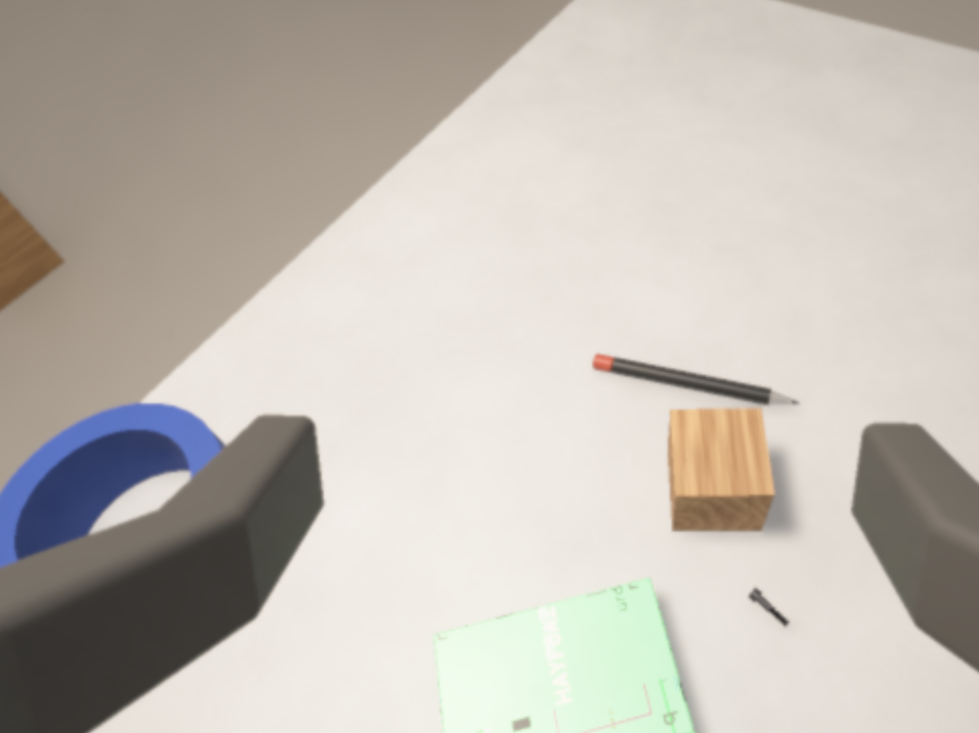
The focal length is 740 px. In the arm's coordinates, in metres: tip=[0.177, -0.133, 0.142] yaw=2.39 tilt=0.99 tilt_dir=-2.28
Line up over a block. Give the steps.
Block: at (719, 469)
Spot straight below the gripper: (618, 724)
Offset right in the picture ≈ 0.047 m
Offset up in the picture ≈ 0.099 m
Picture right, in the arm's axes = (cos(yaw), sin(yaw)) = (cos(2.39), sin(2.39)) = (-0.731, 0.683)
Picture up, in the arm's axes = (-sin(yaw), cos(yaw)) = (-0.683, -0.731)
Move = offset right · picture right + offset up · picture up = 0.047 · (-0.731, 0.683) + 0.099 · (-0.683, -0.731) = (-0.102, -0.040) m
Target = tip + move = (0.177, -0.133) + (-0.102, -0.040) = (0.075, -0.173) m
Distance to move = √((-0.102)² + (-0.040)²) = 0.110 m
Lined up already (within 0.02 m)? 0.110 ≥ 0.02, so no
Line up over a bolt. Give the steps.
Bolt: at (768, 605)
Spot straight below the gripper: (618, 724)
Offset right in the picture ≈ 0.068 m
Offset up in the picture ≈ 0.050 m
Picture right, in the arm's axes = (cos(yaw), sin(yaw)) = (cos(2.39), sin(2.39)) = (-0.731, 0.683)
Picture up, in the arm's axes = (-sin(yaw), cos(yaw)) = (-0.683, -0.731)
Move = offset right · picture right + offset up · picture up = 0.068 · (-0.731, 0.683) + 0.050 · (-0.683, -0.731) = (-0.084, 0.010) m
Target = tip + move = (0.177, -0.133) + (-0.084, 0.010) = (0.093, -0.123) m
Distance to move = √((-0.084)² + 0.010²) = 0.085 m
Lined up already (within 0.02 m)? 0.085 ≥ 0.02, so no
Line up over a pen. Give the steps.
Pen: at (690, 381)
Spot straight below the gripper: (618, 724)
Offset right in the picture ≈ 0.041 m
Offset up in the picture ≈ 0.167 m
Picture right, in the arm's axes = (cos(yaw), sin(yaw)) = (cos(2.39), sin(2.39)) = (-0.731, 0.683)
Picture up, in the arm's axes = (-sin(yaw), cos(yaw)) = (-0.683, -0.731)
Move = offset right · picture right + offset up · picture up = 0.041 · (-0.731, 0.683) + 0.167 · (-0.683, -0.731) = (-0.144, -0.094) m
Target = tip + move = (0.177, -0.133) + (-0.144, -0.094) = (0.033, -0.227) m
Distance to move = √((-0.144)² + (-0.094)²) = 0.172 m
Lined up already (within 0.02 m)? 0.172 ≥ 0.02, so no
